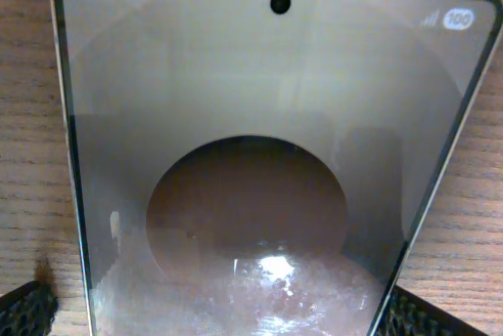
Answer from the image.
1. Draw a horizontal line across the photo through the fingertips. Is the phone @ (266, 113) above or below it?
Above.
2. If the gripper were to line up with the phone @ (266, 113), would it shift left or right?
Right.
